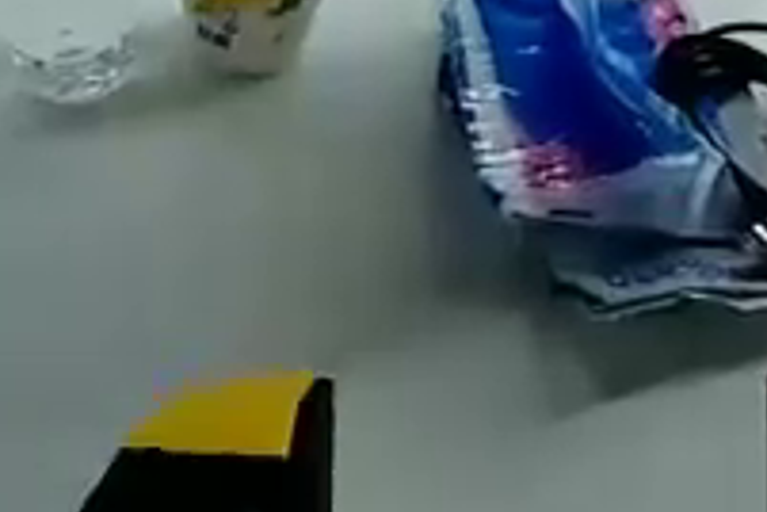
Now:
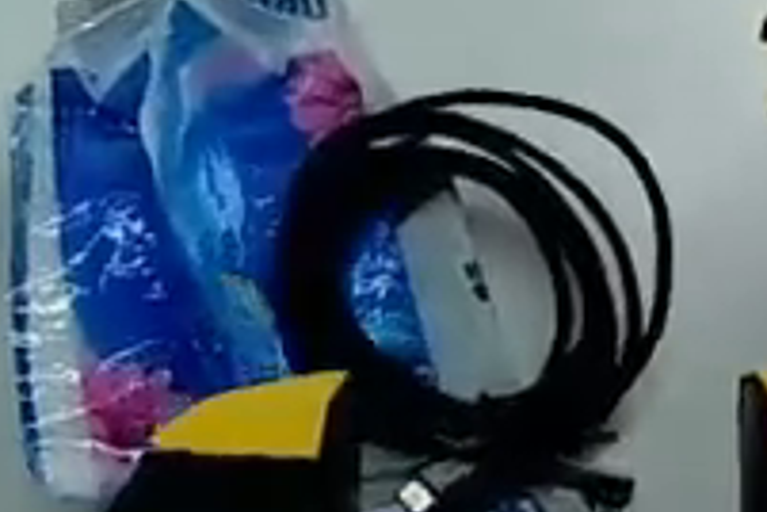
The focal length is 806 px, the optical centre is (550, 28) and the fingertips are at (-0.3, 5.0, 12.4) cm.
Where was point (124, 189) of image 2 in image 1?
[534, 45]
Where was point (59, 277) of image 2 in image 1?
[493, 88]
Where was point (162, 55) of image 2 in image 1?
out of view
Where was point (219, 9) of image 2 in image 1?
out of view
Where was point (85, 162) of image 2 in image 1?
[502, 25]
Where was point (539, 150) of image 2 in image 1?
out of view
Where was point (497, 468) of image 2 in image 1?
out of view
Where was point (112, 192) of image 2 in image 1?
[524, 46]
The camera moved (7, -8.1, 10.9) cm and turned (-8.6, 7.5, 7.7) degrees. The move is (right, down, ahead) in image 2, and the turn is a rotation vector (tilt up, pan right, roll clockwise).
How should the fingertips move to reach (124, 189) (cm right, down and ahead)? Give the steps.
Match in image 1: (534, 45)
Lens distortion: too large to triangulate
Depth ≈ 19.5 cm
Right of the camera ≈ -11.7 cm
Down from the camera ≈ 4.4 cm
From the fingertips = (right, down, depth) − fingertips = (-11.7, 4.4, 19.5) − (-0.3, 5.0, 12.4) = (-11.4, -0.6, 7.1) cm
Between the fingers? no
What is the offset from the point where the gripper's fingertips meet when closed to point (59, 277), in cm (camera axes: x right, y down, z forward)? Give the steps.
Match in image 1: (493, 88)
Lens distortion: too large to triangulate
Depth ≈ 17.3 cm
Right of the camera ≈ -12.7 cm
Down from the camera ≈ 6.4 cm
From the fingertips = (right, down, depth) − fingertips = (-12.7, 6.4, 17.3) − (-0.3, 5.0, 12.4) = (-12.4, 1.4, 4.9) cm
Between the fingers? no
